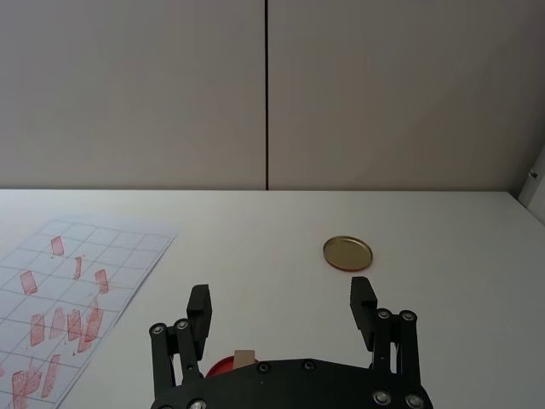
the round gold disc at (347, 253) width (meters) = 0.07
